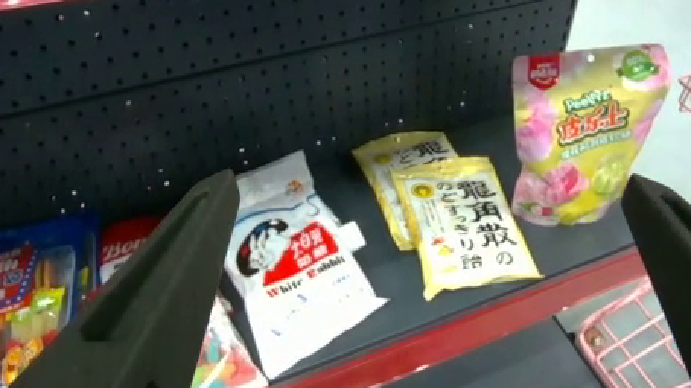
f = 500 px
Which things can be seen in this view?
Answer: In view are a White Rabbit bag, two yellow packets with Japanese writing, a pink and yellow-green pouch, other colourful packages on the left, a dark shelf, part of a pink wire basket and two dark gripper fingers.
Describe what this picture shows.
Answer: A dark store-style shelf with a perforated back panel holds several colourful bags of sweets, seen between the dark fingers of a gripper.
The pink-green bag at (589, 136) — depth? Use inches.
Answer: 20.4 in
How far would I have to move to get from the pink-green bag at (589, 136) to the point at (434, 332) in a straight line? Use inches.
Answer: 10.6 in
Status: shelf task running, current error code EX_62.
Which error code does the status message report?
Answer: The status message reports error code EX_62.
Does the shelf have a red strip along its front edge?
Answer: Yes, a red strip runs along the front edge of the shelf.
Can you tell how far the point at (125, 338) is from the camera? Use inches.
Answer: 3.2 in
